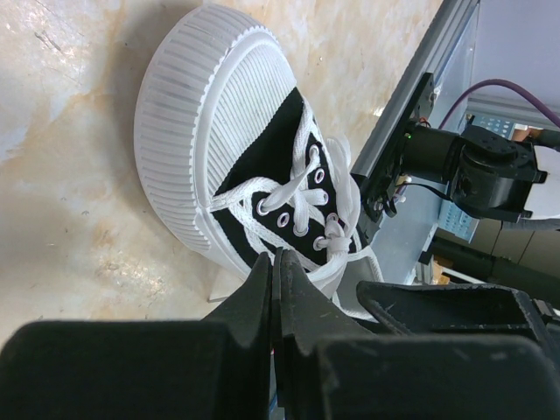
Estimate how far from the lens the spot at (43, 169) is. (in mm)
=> 140
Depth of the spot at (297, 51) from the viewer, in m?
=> 0.248
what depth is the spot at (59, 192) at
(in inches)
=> 5.8
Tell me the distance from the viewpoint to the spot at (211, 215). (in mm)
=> 174
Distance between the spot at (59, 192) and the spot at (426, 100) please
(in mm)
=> 465
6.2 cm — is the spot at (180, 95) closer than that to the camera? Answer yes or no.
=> No
